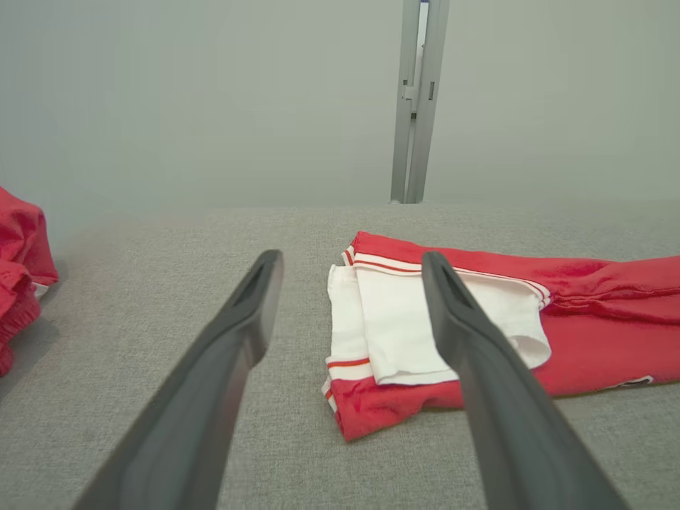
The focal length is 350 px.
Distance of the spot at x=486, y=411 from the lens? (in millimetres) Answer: Roughly 66 mm
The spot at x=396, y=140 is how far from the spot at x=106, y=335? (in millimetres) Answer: Roughly 650 mm
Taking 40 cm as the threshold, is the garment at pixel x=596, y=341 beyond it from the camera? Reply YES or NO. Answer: NO
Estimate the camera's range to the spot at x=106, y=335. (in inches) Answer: Roughly 11.1 in
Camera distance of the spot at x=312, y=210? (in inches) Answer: Roughly 18.9 in
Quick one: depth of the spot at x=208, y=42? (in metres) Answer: Roughly 0.634 m
